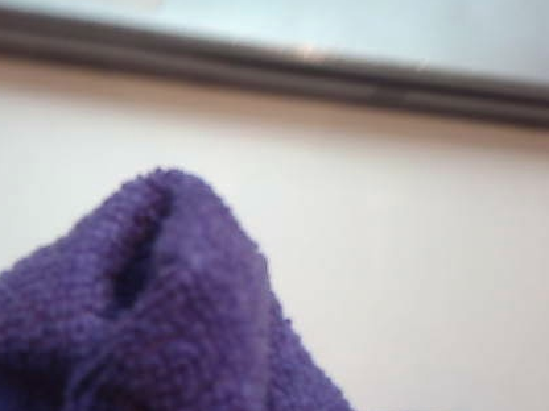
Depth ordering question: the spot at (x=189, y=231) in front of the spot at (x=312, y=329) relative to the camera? Yes
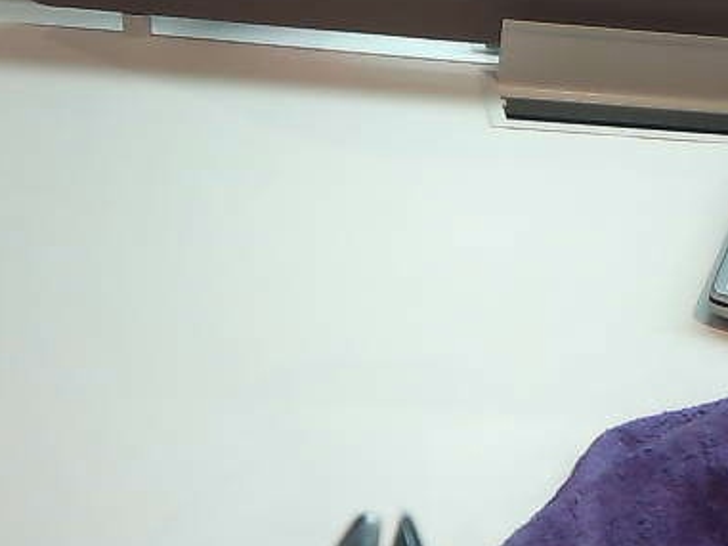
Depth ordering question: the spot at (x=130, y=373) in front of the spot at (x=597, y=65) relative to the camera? Yes
